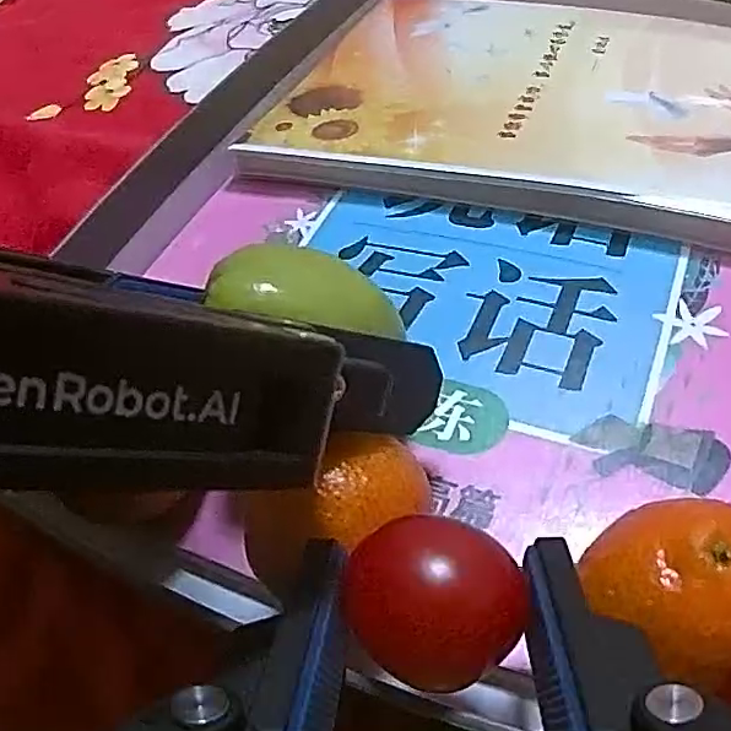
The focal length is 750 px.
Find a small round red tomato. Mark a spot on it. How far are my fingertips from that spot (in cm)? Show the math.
Where the fingertips would meet: at (446, 574), depth ≈ 12.9 cm
Small round red tomato: at (432, 595), depth ≈ 10.2 cm
Ahead = object depth - fingertip depth = 10.2 - 12.9 = -2.7 cm
Right of the fingertips ≈ -0.2 cm
Down from the fingertips ≈ -0.4 cm
Straight-line distance = sqrt(ahead^2 + right^2 + down^2) = sqrt((-2.7)^2 + (-0.2)^2 + (-0.4)^2) = 2.7 cm
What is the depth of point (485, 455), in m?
0.17
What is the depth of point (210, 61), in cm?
31.3
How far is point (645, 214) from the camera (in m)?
0.21
